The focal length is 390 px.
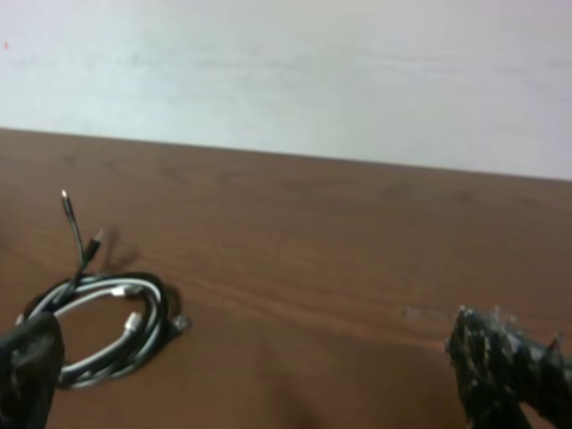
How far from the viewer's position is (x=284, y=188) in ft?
1.79

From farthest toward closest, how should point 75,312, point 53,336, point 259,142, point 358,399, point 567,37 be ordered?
1. point 259,142
2. point 567,37
3. point 75,312
4. point 358,399
5. point 53,336

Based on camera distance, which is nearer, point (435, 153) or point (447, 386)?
point (447, 386)

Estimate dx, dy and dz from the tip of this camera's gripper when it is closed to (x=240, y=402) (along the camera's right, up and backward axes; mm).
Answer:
(-24, -101, -183)

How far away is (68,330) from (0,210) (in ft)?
0.91

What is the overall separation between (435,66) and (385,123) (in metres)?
0.10

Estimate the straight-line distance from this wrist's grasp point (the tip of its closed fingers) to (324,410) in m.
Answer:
0.21

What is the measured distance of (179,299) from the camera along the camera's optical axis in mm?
361

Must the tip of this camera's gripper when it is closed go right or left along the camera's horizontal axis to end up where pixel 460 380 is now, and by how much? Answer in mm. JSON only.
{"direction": "right", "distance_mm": 49}

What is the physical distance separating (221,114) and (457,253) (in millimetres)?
410

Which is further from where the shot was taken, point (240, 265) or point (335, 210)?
point (335, 210)

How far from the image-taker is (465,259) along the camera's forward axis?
420mm

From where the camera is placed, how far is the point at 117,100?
2.176 ft

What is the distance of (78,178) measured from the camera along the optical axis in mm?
571

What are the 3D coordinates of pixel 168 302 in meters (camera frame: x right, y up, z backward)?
(-0.111, -0.083, -0.357)

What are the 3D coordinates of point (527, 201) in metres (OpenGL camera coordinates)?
(0.303, 0.016, -0.517)

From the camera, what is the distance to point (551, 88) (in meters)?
0.52

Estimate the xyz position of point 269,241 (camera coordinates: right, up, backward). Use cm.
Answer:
(-1.9, -3.0, -44.1)

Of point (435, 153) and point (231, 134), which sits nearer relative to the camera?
point (435, 153)

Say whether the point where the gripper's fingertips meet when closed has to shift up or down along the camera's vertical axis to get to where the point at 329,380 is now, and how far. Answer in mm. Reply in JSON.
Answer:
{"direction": "down", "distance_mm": 91}

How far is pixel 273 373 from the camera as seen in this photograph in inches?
11.74

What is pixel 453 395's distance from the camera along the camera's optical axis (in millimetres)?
289

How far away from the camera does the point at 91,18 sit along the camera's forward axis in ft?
1.96

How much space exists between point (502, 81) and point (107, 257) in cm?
53.5

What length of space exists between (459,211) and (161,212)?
374mm

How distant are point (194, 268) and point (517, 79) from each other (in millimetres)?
467

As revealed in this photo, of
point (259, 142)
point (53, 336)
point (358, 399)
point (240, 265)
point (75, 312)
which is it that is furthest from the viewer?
point (259, 142)
